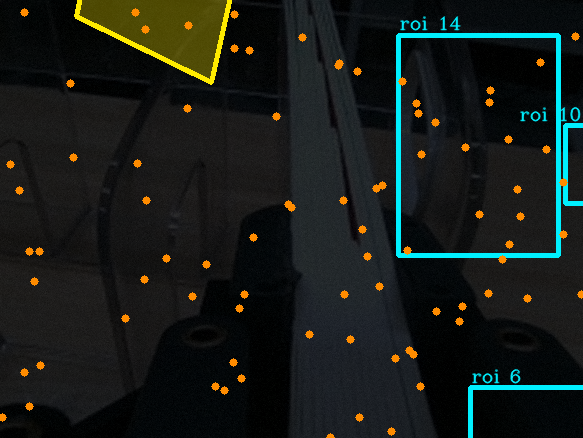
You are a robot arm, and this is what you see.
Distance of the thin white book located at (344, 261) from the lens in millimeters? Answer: 90 mm
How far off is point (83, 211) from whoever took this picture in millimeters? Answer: 288 mm
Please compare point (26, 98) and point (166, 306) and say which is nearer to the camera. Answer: point (166, 306)
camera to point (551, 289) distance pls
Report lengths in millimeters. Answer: 285 mm
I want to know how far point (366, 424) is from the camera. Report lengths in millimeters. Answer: 66 mm
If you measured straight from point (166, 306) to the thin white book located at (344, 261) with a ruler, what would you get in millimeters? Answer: 107 mm
